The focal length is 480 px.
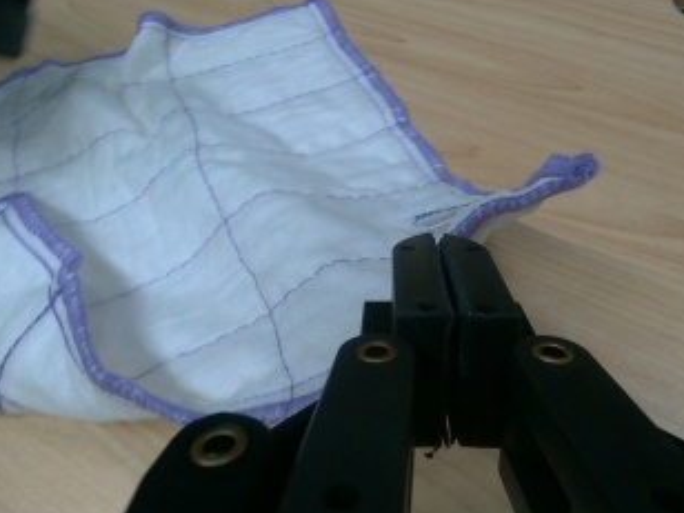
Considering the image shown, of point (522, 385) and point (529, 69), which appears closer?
point (522, 385)

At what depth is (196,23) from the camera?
0.31m

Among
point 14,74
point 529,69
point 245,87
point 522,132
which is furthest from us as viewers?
point 14,74

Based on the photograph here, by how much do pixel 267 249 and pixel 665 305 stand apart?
0.14m

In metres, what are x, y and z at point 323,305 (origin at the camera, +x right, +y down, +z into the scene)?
(-0.006, 0.017, 0.173)

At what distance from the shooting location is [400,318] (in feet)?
0.25

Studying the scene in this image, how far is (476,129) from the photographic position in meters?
0.22

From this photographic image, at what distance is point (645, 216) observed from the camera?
6.92 inches

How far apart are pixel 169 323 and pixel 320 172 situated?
87 millimetres

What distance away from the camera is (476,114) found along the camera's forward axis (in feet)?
0.73

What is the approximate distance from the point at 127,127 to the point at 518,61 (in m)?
0.20

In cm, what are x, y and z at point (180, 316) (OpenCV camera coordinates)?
(-5.8, 2.2, 18.3)

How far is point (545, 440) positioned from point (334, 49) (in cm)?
24.9

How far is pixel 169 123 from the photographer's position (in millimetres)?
241

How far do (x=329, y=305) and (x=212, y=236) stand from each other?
60 millimetres

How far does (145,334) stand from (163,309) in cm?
1.1

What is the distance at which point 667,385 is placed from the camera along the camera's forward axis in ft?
0.46

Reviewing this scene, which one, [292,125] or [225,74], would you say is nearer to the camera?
[292,125]

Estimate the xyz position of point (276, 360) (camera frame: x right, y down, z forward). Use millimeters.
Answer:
(-22, 35, 166)

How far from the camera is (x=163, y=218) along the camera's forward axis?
211 mm

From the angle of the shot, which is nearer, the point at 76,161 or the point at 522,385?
the point at 522,385

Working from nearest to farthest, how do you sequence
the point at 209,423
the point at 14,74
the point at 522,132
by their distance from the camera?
the point at 209,423 → the point at 522,132 → the point at 14,74

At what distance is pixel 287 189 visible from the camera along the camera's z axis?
0.671 ft
